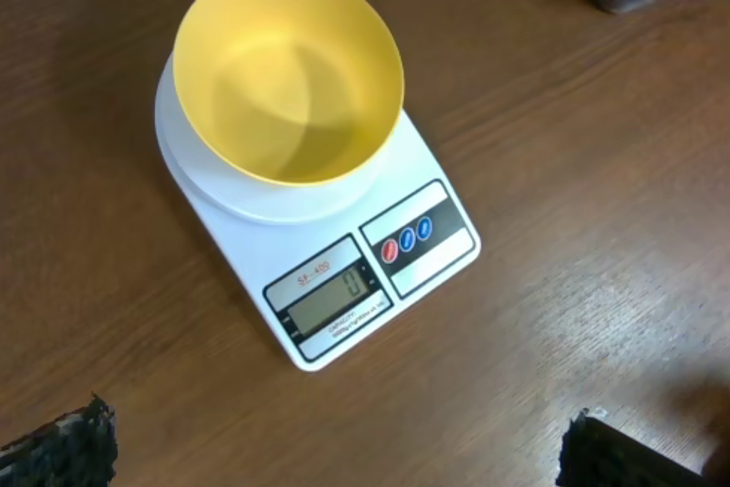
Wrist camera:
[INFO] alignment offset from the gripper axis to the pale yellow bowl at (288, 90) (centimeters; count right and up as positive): (-3.5, 4.1)
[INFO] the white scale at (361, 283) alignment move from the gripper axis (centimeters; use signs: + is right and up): (1.0, -7.4)
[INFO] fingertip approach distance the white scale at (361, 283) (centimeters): 20.6
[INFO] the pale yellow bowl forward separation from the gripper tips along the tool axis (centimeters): 23.9
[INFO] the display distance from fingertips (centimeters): 21.3
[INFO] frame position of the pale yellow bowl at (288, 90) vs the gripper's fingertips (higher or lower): higher
